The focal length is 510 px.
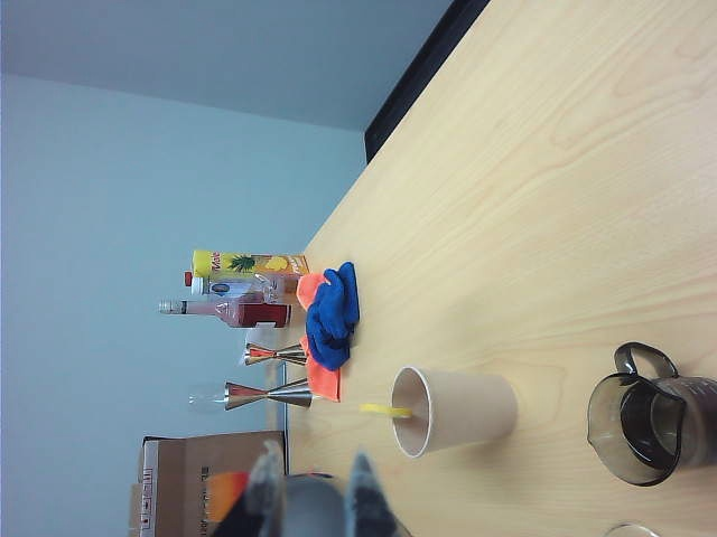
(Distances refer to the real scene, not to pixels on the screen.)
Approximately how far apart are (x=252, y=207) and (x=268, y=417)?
122.5 cm

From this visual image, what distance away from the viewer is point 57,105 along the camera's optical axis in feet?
6.943

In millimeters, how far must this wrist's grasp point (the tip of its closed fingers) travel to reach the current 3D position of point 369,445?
689

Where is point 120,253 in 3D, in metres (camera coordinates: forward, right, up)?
(2.006, -0.958, 0.053)

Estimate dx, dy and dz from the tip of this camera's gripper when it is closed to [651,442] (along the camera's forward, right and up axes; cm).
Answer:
(20.1, 17.5, -6.5)

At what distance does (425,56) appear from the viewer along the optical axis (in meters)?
2.390

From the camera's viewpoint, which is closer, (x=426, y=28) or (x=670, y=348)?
(x=670, y=348)

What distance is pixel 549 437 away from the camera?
41.6cm

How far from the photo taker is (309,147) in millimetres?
2652

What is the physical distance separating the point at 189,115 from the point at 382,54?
0.938 m

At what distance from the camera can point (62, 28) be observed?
6.268ft

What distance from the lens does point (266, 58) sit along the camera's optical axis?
2.235m

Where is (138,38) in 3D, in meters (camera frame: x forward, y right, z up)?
(2.023, -0.895, 0.904)

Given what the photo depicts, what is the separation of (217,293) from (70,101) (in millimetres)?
1653

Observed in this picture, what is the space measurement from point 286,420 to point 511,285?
0.865 m

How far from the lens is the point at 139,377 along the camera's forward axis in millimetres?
1872

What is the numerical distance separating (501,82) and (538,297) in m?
0.218

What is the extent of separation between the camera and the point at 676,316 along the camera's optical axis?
0.321 meters

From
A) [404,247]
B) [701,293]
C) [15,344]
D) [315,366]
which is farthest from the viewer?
[15,344]

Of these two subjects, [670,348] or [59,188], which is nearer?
[670,348]

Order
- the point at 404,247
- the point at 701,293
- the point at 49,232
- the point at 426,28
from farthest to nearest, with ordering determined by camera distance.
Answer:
the point at 426,28, the point at 49,232, the point at 404,247, the point at 701,293

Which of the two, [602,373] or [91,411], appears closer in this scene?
[602,373]

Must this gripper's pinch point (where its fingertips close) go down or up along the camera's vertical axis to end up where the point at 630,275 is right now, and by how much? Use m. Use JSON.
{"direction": "up", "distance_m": 0.031}

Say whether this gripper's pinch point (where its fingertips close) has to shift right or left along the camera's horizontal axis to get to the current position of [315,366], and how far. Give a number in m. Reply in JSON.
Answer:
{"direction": "left", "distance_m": 0.080}

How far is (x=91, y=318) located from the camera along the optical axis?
1.871m

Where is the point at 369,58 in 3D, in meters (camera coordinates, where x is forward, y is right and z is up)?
(2.347, 0.019, 0.958)

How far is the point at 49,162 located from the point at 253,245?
85.0cm
